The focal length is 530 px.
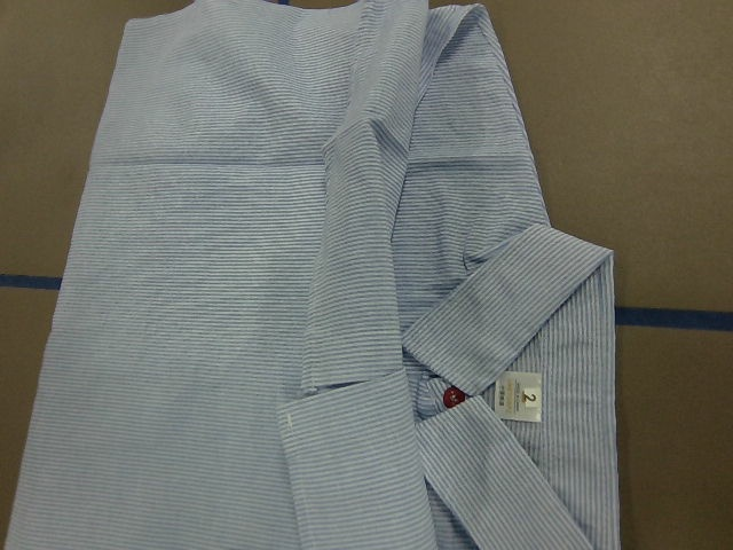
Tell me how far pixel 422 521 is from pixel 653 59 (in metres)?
0.295

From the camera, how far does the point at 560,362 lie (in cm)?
28.6

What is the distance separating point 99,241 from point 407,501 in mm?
289

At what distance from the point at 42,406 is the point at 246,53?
0.292m

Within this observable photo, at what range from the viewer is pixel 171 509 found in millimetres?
327

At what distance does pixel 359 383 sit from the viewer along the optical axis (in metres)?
0.288

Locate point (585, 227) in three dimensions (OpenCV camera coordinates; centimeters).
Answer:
(12.4, -2.6, 30.1)

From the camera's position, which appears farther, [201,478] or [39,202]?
[39,202]

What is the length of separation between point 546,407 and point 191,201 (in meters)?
0.269

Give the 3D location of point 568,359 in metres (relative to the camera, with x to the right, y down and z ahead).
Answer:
(0.108, 0.046, 0.285)

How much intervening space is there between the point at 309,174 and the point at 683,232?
0.225 meters

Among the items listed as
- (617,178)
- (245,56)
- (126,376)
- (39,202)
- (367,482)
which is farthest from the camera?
(39,202)

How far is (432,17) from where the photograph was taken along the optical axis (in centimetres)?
35.2

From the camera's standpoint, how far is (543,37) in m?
0.338

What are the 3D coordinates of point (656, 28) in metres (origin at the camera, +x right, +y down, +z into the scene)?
(0.174, -0.148, 0.318)

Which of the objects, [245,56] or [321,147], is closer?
[321,147]

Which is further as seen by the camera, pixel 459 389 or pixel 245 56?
pixel 245 56

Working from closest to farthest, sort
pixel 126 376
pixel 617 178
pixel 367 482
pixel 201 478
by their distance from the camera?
pixel 367 482, pixel 617 178, pixel 201 478, pixel 126 376

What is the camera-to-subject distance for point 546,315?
28.9cm

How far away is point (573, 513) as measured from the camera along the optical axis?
10.50 inches

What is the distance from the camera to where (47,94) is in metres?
0.459

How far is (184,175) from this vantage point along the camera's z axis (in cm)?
38.4

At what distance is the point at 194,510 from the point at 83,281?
18.5 centimetres
